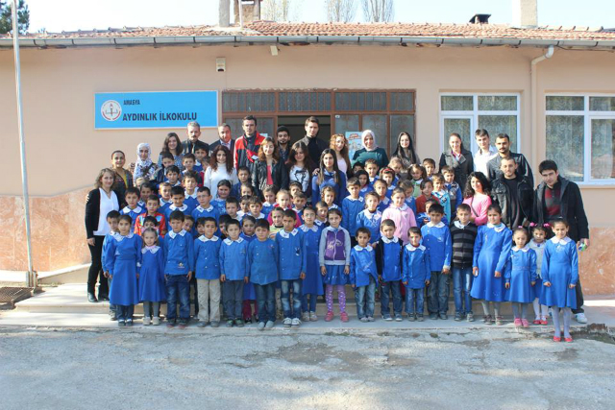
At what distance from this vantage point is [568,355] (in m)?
4.83

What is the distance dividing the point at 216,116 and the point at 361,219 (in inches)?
125

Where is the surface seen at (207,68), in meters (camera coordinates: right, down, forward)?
(-1.49, -2.03, 8.04)

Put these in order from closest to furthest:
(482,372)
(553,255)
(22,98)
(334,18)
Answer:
(482,372), (553,255), (22,98), (334,18)

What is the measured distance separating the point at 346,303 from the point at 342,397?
2288mm

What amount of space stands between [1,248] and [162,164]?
3.29 metres

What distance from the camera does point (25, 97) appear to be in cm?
803

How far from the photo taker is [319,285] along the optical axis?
5832 mm

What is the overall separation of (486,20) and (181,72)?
6.93m

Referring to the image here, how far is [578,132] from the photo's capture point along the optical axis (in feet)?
27.7

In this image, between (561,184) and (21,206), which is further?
(21,206)

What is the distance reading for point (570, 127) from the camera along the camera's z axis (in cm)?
840

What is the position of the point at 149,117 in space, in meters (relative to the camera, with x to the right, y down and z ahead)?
(-2.34, -1.29, 7.99)

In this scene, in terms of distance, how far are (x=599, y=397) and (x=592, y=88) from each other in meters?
5.88

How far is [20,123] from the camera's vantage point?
23.7 ft

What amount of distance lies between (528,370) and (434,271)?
62.7 inches

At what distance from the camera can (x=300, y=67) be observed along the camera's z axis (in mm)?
8062

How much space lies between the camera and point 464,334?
5.44 m

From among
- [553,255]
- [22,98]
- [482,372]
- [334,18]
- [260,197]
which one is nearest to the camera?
[482,372]

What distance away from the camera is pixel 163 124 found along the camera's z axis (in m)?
8.00

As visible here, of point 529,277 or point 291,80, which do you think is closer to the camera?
point 529,277

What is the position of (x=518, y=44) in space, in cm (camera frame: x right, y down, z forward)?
(296, -225, 758)

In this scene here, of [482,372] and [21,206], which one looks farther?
[21,206]
